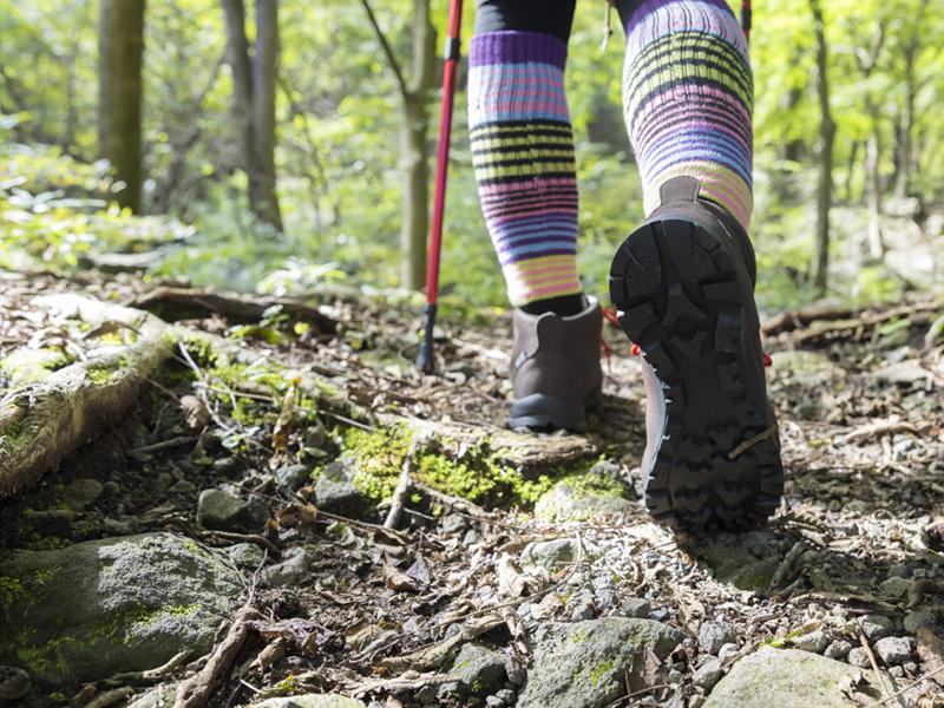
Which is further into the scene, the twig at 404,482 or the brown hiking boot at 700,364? the twig
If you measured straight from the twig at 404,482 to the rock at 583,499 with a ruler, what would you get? 0.172 m
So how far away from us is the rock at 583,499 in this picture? 1.018 m
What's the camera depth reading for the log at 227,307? 1.408 m
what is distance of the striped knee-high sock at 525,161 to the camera 1.129 m
